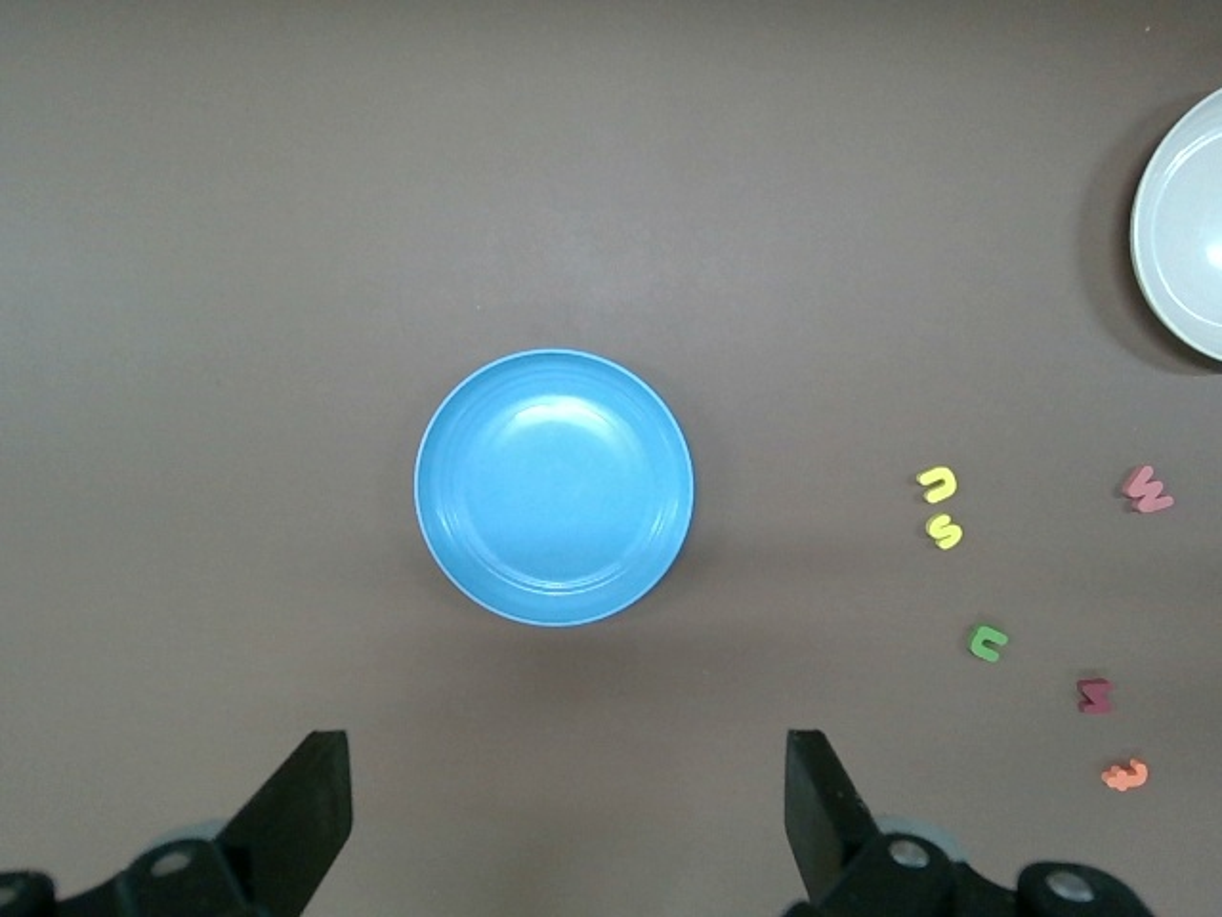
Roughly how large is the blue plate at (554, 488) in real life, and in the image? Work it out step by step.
True size ≈ 19.8 cm
Edges: (415, 488), (694, 488)
Apparent size = 694 - 415 = 279 px
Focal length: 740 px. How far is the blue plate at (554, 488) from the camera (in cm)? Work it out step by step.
Distance = focal length · true size / apparent size = 740 · 19.8 / 279 = 52.5 cm
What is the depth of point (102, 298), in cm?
53.8
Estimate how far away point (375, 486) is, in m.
0.549
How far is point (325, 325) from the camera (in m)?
0.538
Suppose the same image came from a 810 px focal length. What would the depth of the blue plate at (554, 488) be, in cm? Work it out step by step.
Distance = focal length · true size / apparent size = 810 · 19.8 / 279 = 57.5 cm
